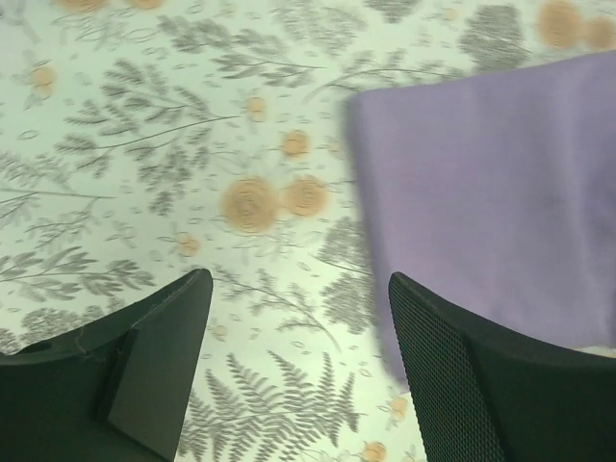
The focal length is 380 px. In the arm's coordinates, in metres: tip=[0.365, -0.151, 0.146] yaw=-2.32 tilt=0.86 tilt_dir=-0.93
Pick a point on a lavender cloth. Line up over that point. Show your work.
Lavender cloth: pixel (486, 172)
Where the gripper would land: (263, 253)
Gap right in the image ~ 0.177 m
Gap up in the image ~ 0.062 m
Image right, in the arm's axes = (cos(yaw), sin(yaw)) = (cos(-2.32), sin(-2.32)) = (-0.681, -0.732)
Image up, in the arm's axes = (-sin(yaw), cos(yaw)) = (0.732, -0.681)
Move = gap right * image right + gap up * image up = 0.177 * (-0.681, -0.732) + 0.062 * (0.732, -0.681) = (-0.075, -0.172) m
New position = tip + move = (0.365, -0.151) + (-0.075, -0.172) = (0.290, -0.323) m
Distance to move = sqrt((-0.075)**2 + (-0.172)**2) = 0.188 m
Lined up already (within 0.02 m)? 0.188 >= 0.02, so no
